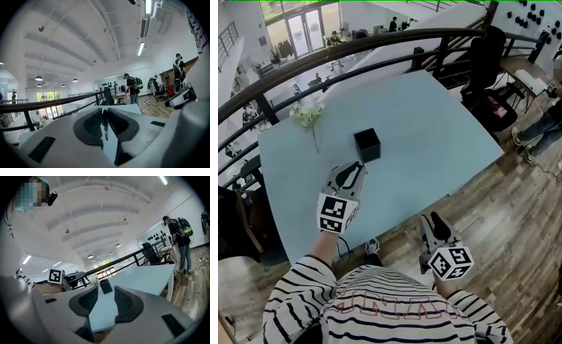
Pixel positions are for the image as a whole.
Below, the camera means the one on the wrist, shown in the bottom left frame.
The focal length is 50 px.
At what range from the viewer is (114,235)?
5100 mm

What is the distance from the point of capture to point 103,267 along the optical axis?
1076 mm

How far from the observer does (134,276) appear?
22.24 inches

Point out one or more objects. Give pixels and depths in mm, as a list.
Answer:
- pen holder [106, 287]: 435 mm

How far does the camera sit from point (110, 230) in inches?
168.10

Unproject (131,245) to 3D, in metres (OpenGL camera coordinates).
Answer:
(2.879, 1.680, -5.034)

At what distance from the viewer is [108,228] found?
3.862 metres

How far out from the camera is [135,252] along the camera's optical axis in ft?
4.153

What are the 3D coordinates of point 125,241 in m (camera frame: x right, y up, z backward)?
(2.407, 2.328, -5.623)

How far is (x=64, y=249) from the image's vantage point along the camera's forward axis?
3330 millimetres

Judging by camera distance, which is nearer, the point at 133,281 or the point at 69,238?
the point at 133,281

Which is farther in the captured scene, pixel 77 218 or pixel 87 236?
pixel 87 236

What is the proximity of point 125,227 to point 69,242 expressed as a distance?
5.496 m

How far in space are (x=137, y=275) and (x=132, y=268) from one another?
0.453 meters

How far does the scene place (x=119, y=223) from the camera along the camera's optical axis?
12.083 feet

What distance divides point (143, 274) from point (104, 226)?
13.876 ft

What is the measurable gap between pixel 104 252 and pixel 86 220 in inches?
199.00

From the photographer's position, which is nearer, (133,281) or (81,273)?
(81,273)
